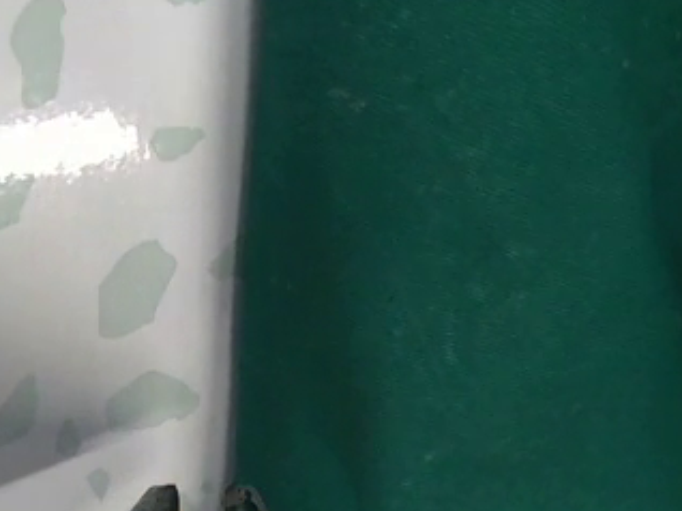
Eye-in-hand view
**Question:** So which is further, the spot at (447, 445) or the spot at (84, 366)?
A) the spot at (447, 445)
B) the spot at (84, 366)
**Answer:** A)

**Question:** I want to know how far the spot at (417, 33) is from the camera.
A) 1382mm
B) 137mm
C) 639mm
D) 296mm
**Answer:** B)

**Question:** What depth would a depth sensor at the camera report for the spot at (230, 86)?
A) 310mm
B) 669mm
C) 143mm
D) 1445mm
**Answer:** C)

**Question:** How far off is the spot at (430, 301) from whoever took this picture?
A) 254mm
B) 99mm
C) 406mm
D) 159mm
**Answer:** D)

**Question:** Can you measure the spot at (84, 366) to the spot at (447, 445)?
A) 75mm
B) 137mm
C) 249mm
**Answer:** A)

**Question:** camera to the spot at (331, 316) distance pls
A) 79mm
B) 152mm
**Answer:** B)

